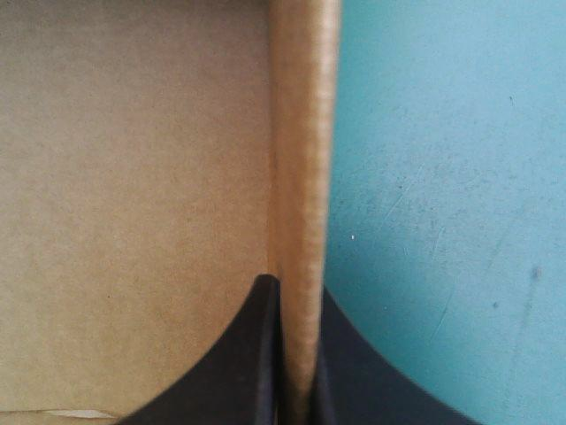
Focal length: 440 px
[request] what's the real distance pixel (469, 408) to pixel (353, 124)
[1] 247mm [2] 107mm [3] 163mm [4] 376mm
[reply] [1]
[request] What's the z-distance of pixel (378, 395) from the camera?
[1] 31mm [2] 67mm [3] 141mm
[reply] [2]
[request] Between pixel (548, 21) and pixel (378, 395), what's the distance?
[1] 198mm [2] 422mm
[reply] [2]
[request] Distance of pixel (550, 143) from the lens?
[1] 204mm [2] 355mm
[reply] [2]
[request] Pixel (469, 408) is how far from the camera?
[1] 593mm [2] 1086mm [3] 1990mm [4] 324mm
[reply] [4]
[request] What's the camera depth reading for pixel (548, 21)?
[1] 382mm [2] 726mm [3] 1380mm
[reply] [1]
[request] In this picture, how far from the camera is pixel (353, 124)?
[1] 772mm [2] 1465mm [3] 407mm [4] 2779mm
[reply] [3]
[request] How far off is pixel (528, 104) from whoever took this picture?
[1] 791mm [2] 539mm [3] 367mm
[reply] [3]
